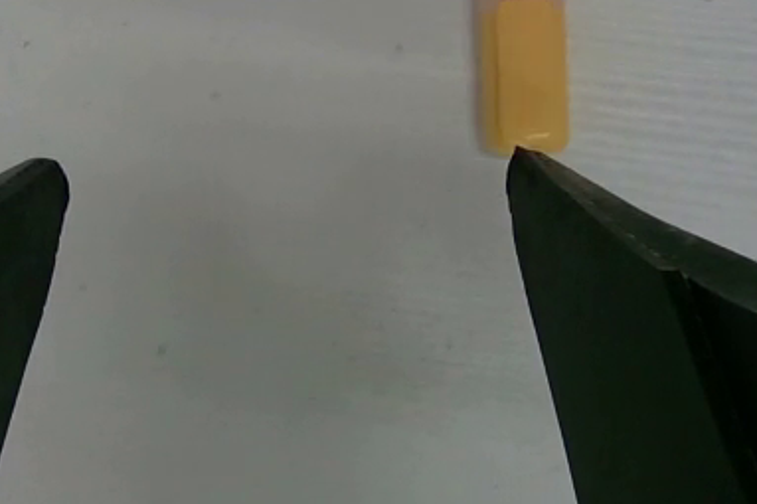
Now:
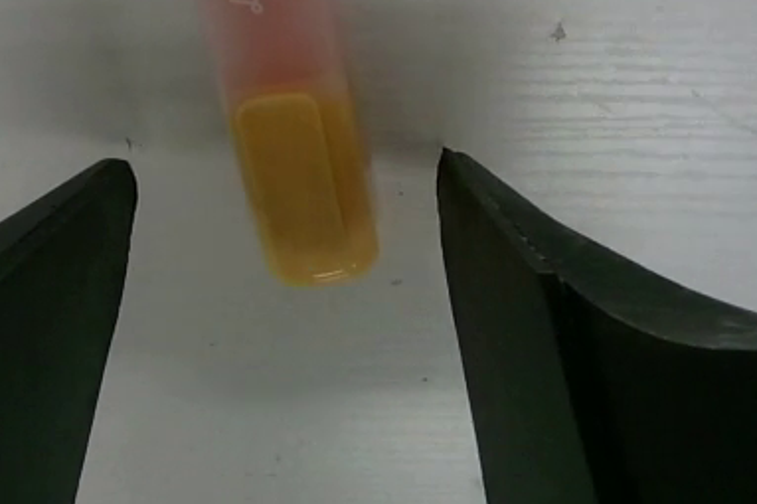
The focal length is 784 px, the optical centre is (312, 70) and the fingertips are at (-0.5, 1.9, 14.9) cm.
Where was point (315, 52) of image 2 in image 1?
out of view
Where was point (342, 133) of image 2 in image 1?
[560, 38]
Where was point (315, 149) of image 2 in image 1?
[547, 39]
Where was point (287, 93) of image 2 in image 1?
out of view
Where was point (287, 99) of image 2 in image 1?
[531, 2]
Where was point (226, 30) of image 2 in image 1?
out of view
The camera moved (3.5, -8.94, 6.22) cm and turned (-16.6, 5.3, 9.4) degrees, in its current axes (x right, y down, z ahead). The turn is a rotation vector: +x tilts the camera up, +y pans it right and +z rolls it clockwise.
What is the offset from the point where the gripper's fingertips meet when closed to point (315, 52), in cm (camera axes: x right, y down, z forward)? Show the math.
Match in image 1: out of view, so can't triangulate
Depth by eye: about 13.4 cm
Right of the camera = (x - centre x) * depth / focal length = (315 - 312) * 13.4 / 784 = 0.1 cm
Down from the camera = (y - centre y) * depth / focal length = (52 - 70) * 13.4 / 784 = -0.3 cm
Offset = (right, down, depth) - fingertips = (0.1, -0.3, 13.4) - (-0.5, 1.9, 14.9) = (0.6, -2.2, -1.5) cm
Would the fingertips close on that exact spot? no
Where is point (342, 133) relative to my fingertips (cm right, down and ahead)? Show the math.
Match in image 1: (560, 38)
Lens distortion: small
Without the rotation = (560, 38) rotated by (16.6, -5.3, -9.4) degrees = (467, -231)
Parallax in y = -231 - 133 = -364 px
Pixels from centre = -231 - 70 = -301 px
Depth = (focal length * move down - pixels from centre * move ahead) / parallax = (784 * (-8.94) - (-301) * 6.22) / (-364) = (-7008.96 - (-1872.22)) / (-364) = -5136.74 / (-364) = 14.1 cm
Right of the camera = (x - centre x) * depth / focal length = (342 - 312) * 14.1 / 784 = 0.5 cm
Down from the camera = (y - centre y) * depth / focal length = (133 - 70) * 14.1 / 784 = 1.1 cm
Offset = (right, down, depth) - fingertips = (0.5, 1.1, 14.1) - (-0.5, 1.9, 14.9) = (1.0, -0.8, -0.8) cm
Would the fingertips close on that exact spot? maybe
